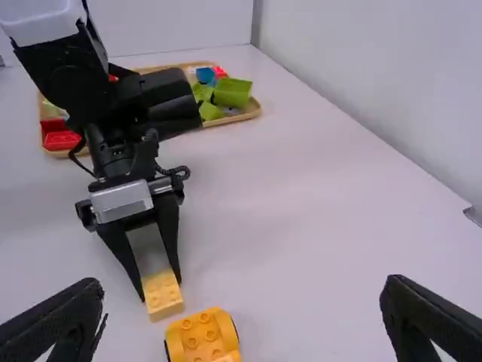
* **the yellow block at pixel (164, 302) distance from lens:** 273 millimetres.
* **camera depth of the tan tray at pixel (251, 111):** 570 millimetres.
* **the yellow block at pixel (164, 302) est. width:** 33 millimetres.
